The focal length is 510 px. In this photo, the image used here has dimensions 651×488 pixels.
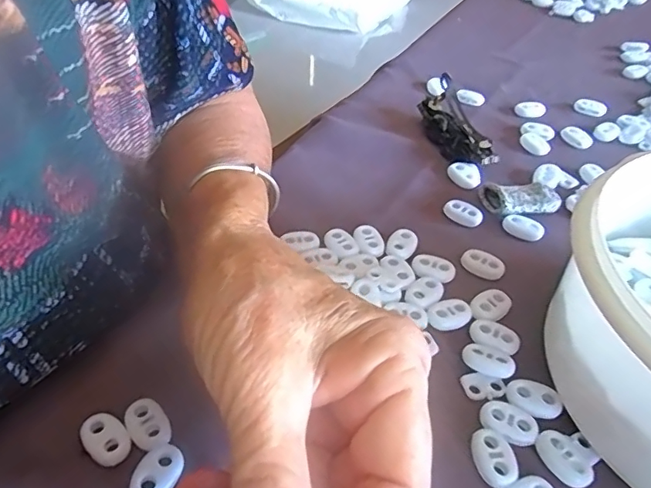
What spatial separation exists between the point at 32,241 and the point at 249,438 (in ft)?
0.356

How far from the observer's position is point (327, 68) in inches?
69.42

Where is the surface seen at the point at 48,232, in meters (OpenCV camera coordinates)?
(-0.102, -0.004, 0.181)

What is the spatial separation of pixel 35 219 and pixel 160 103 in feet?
0.371

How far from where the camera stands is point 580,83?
0.454m

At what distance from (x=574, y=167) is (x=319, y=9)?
1.527 m

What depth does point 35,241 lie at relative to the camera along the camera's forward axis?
17.7 centimetres

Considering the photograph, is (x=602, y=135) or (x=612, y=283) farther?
(x=602, y=135)

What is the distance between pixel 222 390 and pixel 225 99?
0.199m

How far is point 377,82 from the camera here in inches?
17.18

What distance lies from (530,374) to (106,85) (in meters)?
0.229

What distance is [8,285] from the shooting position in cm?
17.3

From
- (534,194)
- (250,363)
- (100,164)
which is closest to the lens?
(250,363)

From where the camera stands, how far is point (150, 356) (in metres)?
0.232

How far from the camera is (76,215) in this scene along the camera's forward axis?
0.632 ft

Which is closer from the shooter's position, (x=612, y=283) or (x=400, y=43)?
(x=612, y=283)

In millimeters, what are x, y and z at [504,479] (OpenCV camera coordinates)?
(67, 89, 197)

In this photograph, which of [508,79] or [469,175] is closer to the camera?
[469,175]

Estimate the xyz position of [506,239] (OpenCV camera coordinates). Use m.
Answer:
(0.104, -0.002, 0.303)

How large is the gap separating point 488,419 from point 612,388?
49 mm

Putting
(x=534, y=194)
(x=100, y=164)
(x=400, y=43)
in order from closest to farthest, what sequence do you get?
(x=100, y=164) → (x=534, y=194) → (x=400, y=43)

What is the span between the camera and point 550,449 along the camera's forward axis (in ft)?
0.679

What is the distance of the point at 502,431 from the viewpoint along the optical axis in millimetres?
210
